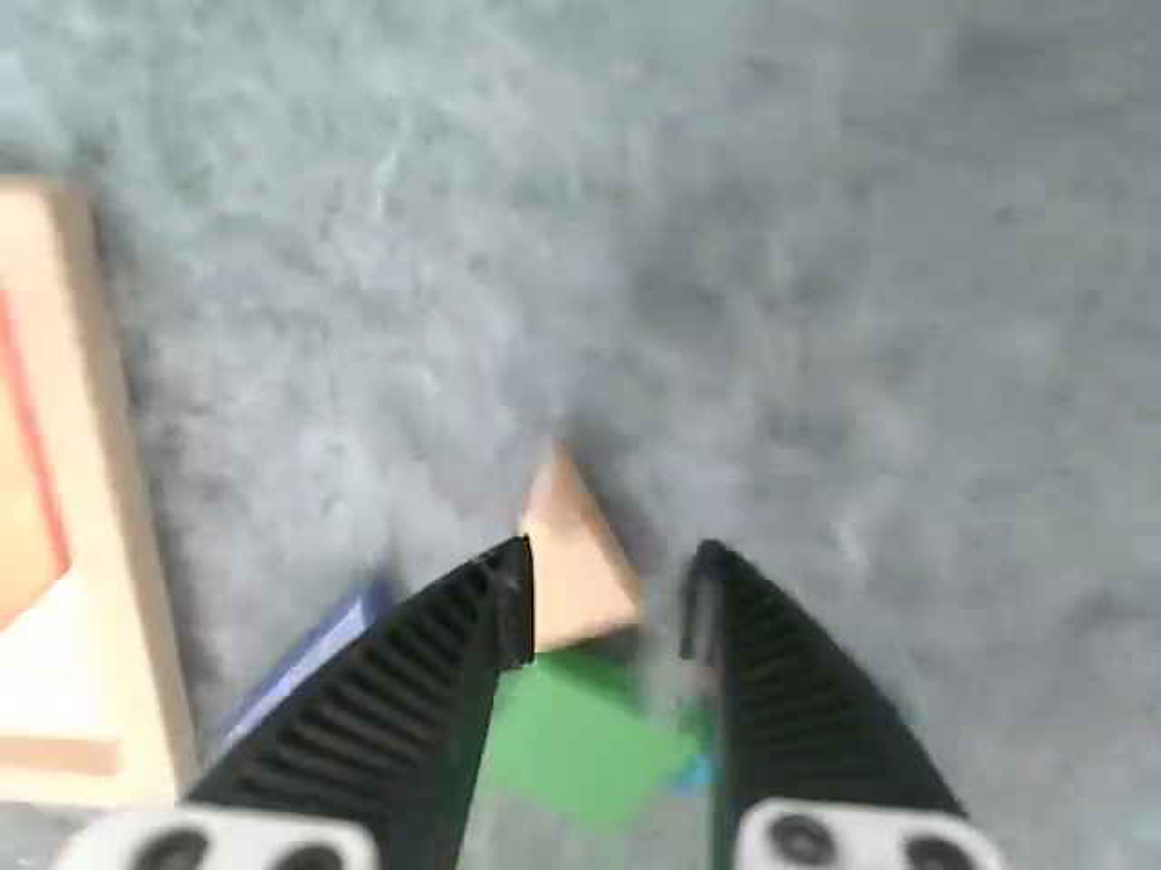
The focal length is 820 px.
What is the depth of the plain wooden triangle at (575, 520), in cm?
14.3
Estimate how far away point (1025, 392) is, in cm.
12.2
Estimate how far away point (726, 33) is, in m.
0.102
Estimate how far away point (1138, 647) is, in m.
0.144
